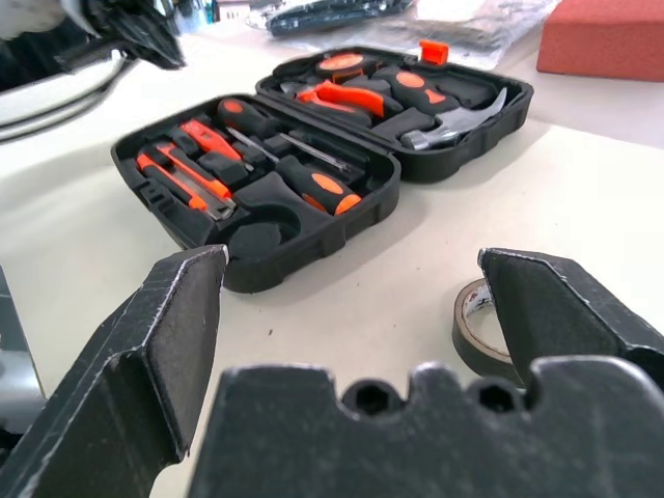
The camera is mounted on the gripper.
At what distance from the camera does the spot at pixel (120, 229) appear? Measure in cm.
30.3cm
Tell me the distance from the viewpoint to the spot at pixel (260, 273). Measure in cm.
21.5cm
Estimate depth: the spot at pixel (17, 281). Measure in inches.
10.7in
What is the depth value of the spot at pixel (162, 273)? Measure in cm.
7.4cm
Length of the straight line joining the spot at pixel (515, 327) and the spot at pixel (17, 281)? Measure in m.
0.311m
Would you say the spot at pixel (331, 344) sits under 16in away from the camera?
Yes
